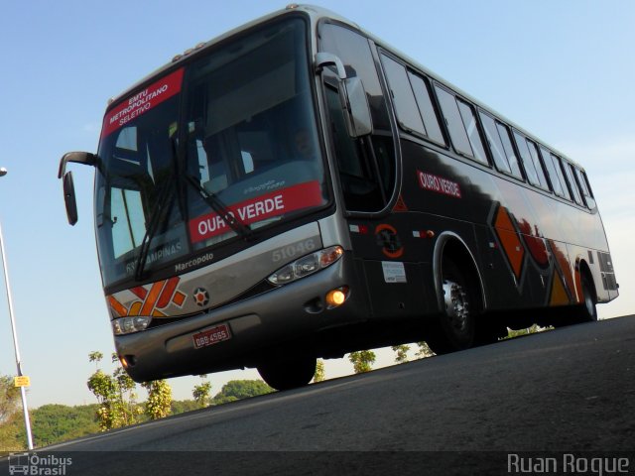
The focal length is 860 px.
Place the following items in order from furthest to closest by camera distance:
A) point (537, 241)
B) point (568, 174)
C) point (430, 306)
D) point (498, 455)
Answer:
point (568, 174)
point (537, 241)
point (430, 306)
point (498, 455)

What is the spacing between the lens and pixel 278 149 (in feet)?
25.3

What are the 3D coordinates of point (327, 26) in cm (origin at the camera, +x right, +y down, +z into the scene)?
(10, -209, 843)

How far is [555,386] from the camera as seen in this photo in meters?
4.38

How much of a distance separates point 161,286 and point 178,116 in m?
1.68

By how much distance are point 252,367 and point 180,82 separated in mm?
3066

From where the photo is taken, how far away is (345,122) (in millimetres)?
7668

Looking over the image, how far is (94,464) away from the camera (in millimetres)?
4539

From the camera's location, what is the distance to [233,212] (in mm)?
7797

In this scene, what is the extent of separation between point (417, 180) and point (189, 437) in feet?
15.9

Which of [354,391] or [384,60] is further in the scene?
[384,60]

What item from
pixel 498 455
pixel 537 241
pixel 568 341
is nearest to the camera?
pixel 498 455

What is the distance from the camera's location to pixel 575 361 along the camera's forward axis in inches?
207

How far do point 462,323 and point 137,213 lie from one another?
3754 millimetres

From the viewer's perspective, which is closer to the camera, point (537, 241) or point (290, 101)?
point (290, 101)

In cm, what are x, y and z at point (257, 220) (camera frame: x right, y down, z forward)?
(-54, -16, 769)

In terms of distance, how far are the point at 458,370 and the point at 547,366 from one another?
0.72 metres

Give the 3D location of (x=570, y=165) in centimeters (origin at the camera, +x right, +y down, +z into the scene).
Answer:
(574, -166, 1945)

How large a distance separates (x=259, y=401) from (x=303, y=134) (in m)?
2.40

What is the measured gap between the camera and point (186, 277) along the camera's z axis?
8.05 metres

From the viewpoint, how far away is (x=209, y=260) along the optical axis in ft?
26.0

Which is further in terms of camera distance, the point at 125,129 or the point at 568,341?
the point at 125,129

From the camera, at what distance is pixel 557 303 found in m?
14.1
